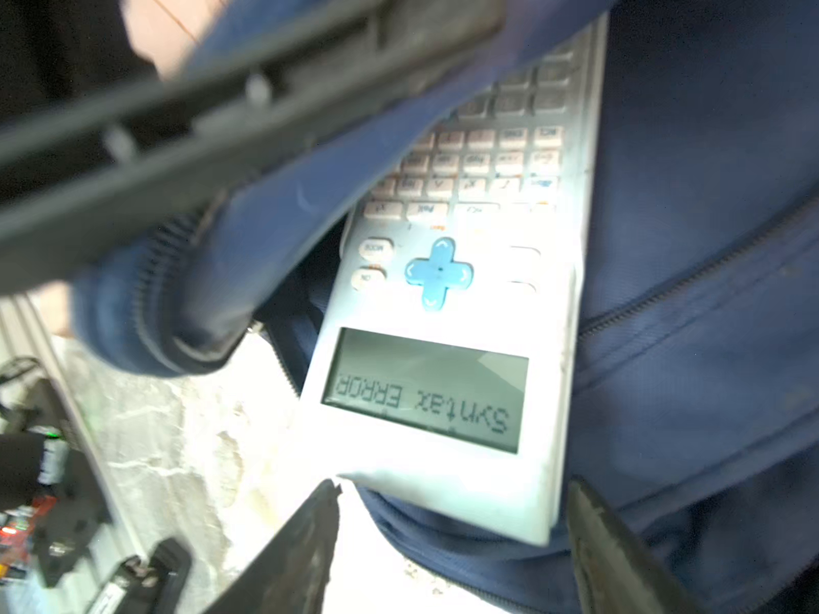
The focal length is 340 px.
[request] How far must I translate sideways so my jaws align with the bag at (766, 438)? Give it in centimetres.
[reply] 8.1 right
